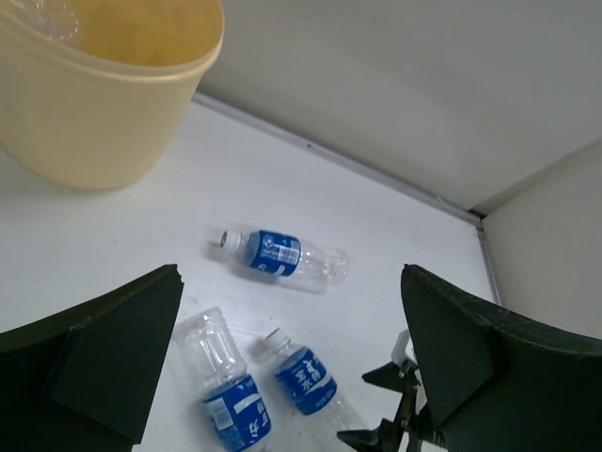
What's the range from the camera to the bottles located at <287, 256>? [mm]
547
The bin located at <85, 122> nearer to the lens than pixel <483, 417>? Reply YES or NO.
NO
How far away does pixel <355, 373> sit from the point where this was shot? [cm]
59
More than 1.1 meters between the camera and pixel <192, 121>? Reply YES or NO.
NO
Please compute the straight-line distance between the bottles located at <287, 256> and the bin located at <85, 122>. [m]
0.30
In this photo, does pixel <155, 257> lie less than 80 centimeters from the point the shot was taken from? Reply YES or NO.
YES
